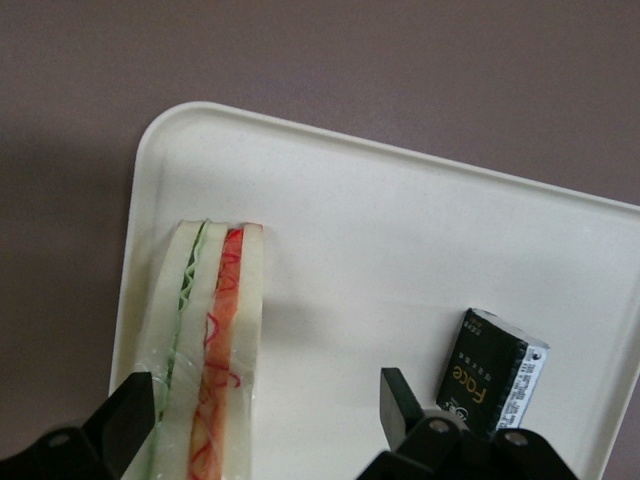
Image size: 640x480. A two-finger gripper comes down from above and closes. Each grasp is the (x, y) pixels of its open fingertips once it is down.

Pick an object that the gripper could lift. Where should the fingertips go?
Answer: [[463, 427], [503, 307]]

